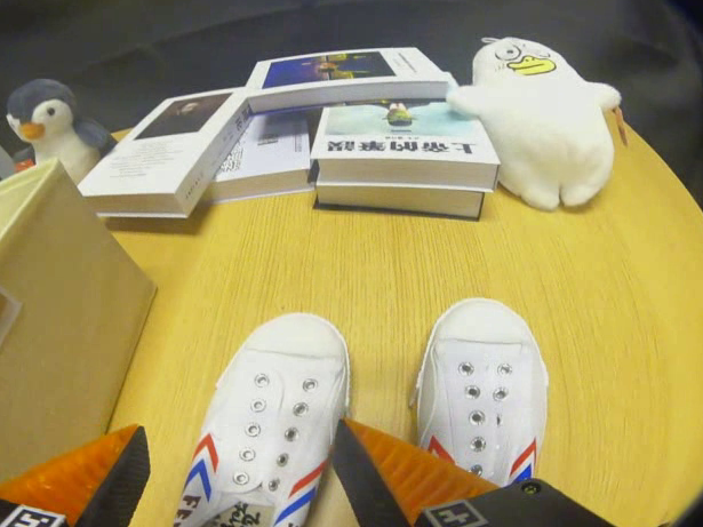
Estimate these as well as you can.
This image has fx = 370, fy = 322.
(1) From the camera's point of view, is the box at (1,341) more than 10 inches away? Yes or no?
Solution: no
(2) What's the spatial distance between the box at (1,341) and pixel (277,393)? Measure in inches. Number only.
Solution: 6.8
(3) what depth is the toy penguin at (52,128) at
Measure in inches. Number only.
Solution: 13.1
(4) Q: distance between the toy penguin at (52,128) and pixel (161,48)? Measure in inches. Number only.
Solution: 14.1
